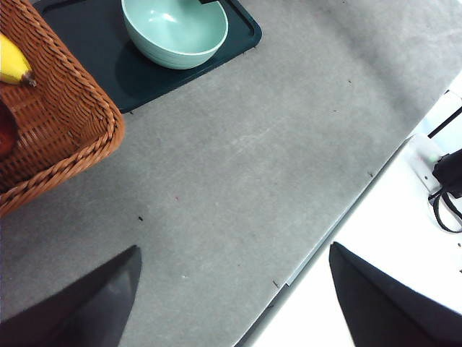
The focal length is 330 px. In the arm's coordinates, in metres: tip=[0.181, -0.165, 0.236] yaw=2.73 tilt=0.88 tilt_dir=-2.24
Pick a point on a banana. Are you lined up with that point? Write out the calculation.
Banana: at (15, 66)
Spot straight below the gripper: (168, 309)
Gap right in the picture ≈ -0.162 m
Gap up in the picture ≈ 0.190 m
Picture right, in the arm's axes = (cos(yaw), sin(yaw)) = (cos(2.73), sin(2.73)) = (-0.916, 0.400)
Picture up, in the arm's axes = (-sin(yaw), cos(yaw)) = (-0.400, -0.916)
Move = gap right × picture right + gap up × picture up = -0.162 × (-0.916, 0.400) + 0.190 × (-0.400, -0.916) = (0.072, -0.239) m
New position = tip + move = (0.181, -0.165) + (0.072, -0.239) = (0.253, -0.404) m
Length of the move = √(0.072² + (-0.239)²) = 0.250 m
Lined up (within 0.02 m)? 0.250 ≥ 0.02, so no
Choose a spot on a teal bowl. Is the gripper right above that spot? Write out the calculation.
Teal bowl: at (178, 34)
Spot straight below the gripper: (168, 309)
Gap right in the picture ≈ -0.022 m (measured parallel to the ground, though from here the point appears right of the landing spot)
Gap up in the picture ≈ 0.334 m
Picture right, in the arm's axes = (cos(yaw), sin(yaw)) = (cos(2.73), sin(2.73)) = (-0.916, 0.400)
Picture up, in the arm's axes = (-sin(yaw), cos(yaw)) = (-0.400, -0.916)
Move = gap right × picture right + gap up × picture up = -0.022 × (-0.916, 0.400) + 0.334 × (-0.400, -0.916) = (-0.113, -0.315) m
New position = tip + move = (0.181, -0.165) + (-0.113, -0.315) = (0.068, -0.480) m
Length of the move = √((-0.113)² + (-0.315)²) = 0.335 m
Lined up (within 0.02 m)? 0.335 ≥ 0.02, so no
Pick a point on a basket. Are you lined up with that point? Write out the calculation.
Basket: at (69, 123)
Spot straight below the gripper: (168, 309)
Gap right in the picture ≈ -0.115 m
Gap up in the picture ≈ 0.164 m
Picture right, in the arm's axes = (cos(yaw), sin(yaw)) = (cos(2.73), sin(2.73)) = (-0.916, 0.400)
Picture up, in the arm's axes = (-sin(yaw), cos(yaw)) = (-0.400, -0.916)
Move = gap right × picture right + gap up × picture up = -0.115 × (-0.916, 0.400) + 0.164 × (-0.400, -0.916) = (0.040, -0.196) m
New position = tip + move = (0.181, -0.165) + (0.040, -0.196) = (0.221, -0.361) m
Length of the move = √(0.040² + (-0.196)²) = 0.200 m
Lined up (within 0.02 m)? 0.200 ≥ 0.02, so no
